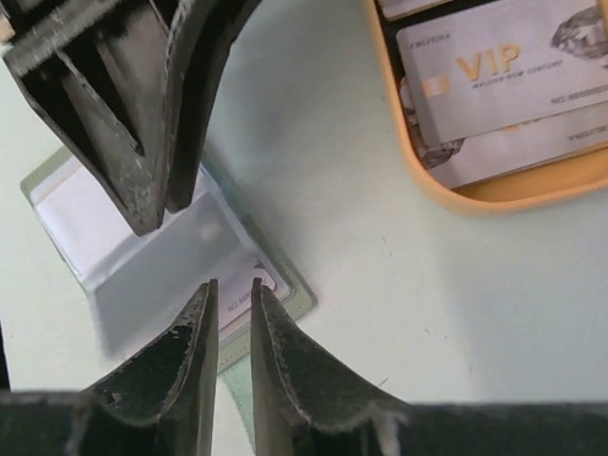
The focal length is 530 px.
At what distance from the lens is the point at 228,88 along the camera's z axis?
0.291m

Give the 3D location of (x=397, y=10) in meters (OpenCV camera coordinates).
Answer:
(0.044, -0.105, 0.263)

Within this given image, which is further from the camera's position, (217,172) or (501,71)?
(217,172)

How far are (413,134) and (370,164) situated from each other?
29 millimetres

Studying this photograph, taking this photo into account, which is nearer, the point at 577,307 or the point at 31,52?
the point at 31,52

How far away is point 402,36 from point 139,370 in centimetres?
22.0

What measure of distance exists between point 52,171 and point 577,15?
0.925 ft

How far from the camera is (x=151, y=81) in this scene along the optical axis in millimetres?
191

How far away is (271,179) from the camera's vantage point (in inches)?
11.11

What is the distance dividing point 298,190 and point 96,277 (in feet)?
0.397

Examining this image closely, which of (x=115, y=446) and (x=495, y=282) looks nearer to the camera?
(x=115, y=446)

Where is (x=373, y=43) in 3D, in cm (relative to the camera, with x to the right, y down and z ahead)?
(3.5, -9.6, 28.4)

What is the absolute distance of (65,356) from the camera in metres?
0.286

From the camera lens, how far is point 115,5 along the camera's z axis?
6.80 inches

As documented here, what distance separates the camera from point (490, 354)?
25.8 cm

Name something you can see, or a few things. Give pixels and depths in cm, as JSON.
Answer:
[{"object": "credit cards", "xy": [511, 58], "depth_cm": 25.3}]

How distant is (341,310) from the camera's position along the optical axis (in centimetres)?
27.0

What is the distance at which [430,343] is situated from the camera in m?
0.263
